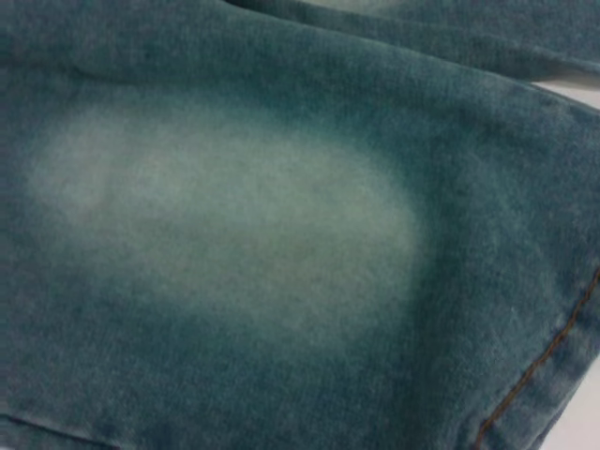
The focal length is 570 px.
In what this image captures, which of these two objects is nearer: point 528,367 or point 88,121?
point 528,367

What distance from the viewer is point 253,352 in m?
0.213

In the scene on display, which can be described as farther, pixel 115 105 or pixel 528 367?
pixel 115 105

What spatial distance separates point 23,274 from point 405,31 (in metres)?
0.191

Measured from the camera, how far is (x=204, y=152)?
245mm

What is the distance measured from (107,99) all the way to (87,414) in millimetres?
137

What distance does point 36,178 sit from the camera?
249mm

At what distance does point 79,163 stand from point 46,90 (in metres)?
0.044

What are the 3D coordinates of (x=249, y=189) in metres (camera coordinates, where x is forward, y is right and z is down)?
(0.238, -0.024, -0.015)

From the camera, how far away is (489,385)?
19.9cm

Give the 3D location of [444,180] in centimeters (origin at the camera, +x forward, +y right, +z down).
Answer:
(22.9, 5.6, -1.8)

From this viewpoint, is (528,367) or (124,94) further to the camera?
(124,94)

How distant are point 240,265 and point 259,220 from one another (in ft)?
0.067

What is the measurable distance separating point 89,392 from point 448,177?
0.528 ft

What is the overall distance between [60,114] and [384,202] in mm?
152

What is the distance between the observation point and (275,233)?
0.753 feet

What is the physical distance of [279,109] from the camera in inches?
9.76

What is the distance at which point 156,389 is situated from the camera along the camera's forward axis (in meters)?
0.211

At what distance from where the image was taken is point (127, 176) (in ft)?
0.804

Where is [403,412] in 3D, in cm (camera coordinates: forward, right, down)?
(20.1, 3.4, 6.6)

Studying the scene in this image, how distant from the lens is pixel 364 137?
0.241 metres
